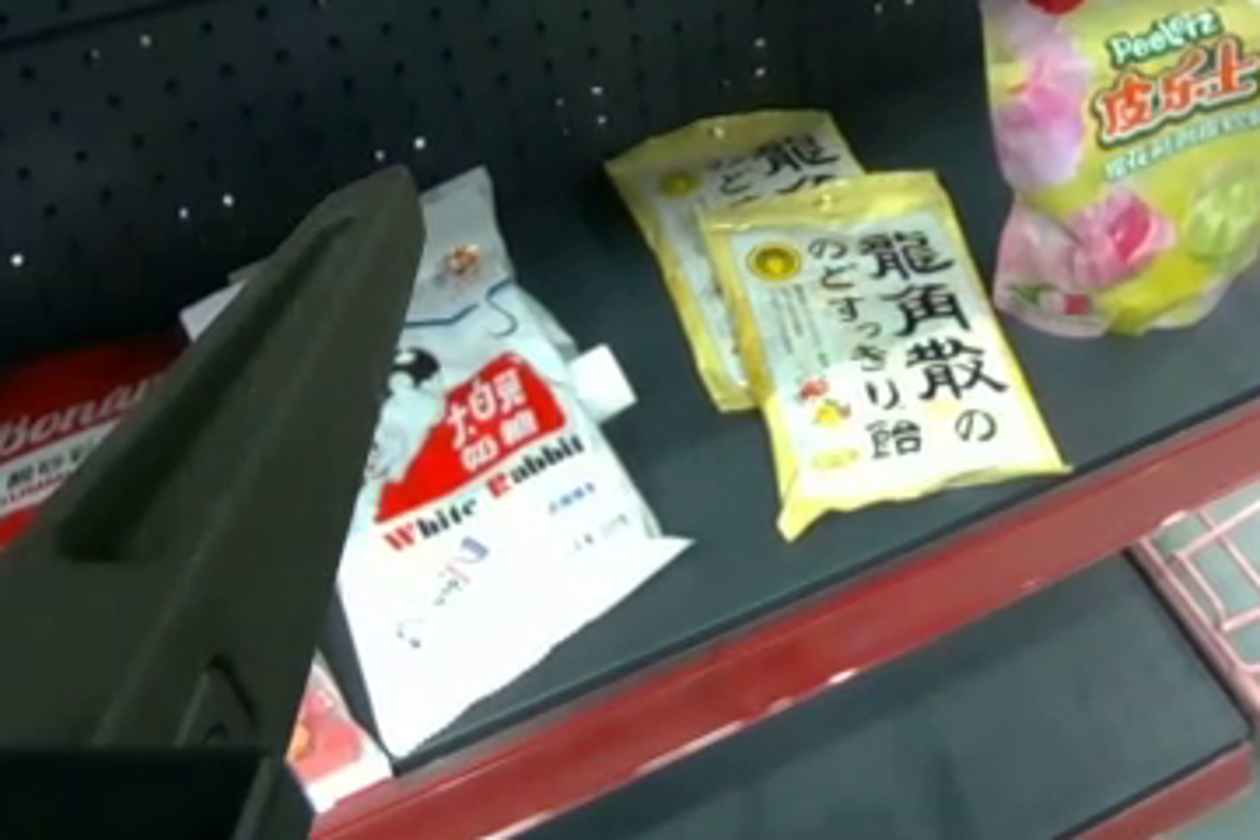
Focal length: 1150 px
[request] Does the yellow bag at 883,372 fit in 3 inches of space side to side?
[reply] No
